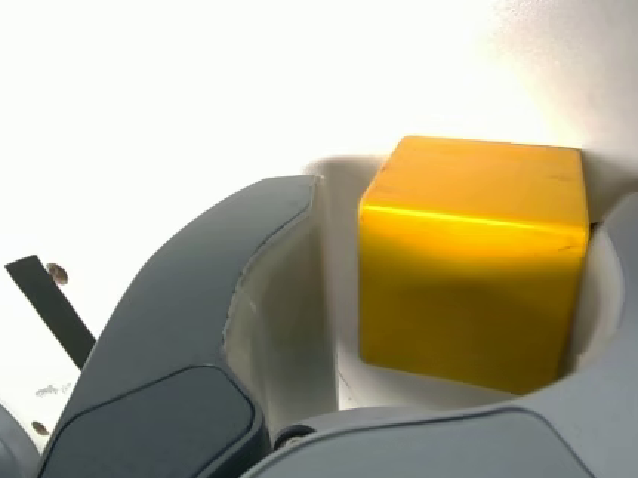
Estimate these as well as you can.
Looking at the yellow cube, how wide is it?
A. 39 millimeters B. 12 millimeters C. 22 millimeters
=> A
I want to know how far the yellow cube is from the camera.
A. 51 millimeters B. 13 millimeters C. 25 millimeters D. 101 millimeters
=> D
